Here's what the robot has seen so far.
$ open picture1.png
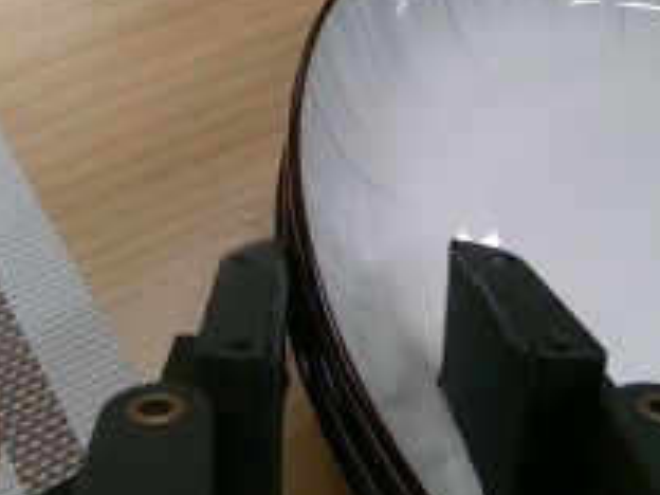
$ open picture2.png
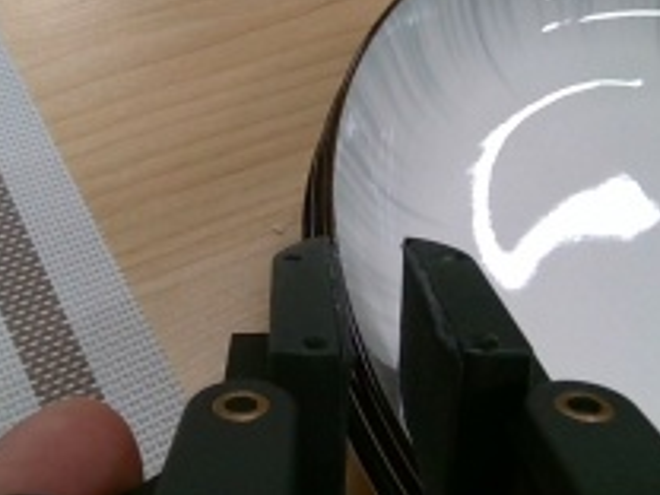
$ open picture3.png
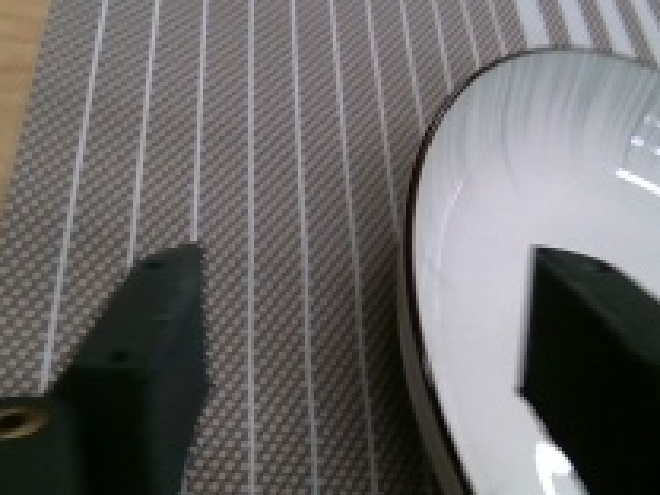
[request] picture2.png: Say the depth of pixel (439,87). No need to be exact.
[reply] About 154 mm
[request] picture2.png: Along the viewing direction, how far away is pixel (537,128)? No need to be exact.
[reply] About 173 mm
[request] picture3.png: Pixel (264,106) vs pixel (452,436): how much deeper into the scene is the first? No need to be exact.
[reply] About 74 mm
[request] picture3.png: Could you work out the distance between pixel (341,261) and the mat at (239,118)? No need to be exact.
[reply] About 44 mm
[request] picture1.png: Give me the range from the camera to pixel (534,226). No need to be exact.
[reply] About 163 mm
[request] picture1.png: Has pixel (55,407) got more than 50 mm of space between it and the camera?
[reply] Yes
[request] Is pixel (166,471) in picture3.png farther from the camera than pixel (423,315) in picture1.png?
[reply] No
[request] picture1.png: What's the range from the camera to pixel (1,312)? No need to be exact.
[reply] About 128 mm
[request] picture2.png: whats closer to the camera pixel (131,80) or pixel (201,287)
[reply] Pixel (201,287)
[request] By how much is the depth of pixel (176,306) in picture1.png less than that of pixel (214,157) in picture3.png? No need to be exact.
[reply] 21 mm
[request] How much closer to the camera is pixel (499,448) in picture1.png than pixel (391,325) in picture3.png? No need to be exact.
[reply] 78 mm
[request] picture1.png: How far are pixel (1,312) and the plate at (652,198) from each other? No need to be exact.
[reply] About 153 mm
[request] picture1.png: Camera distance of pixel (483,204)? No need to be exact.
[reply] About 158 mm
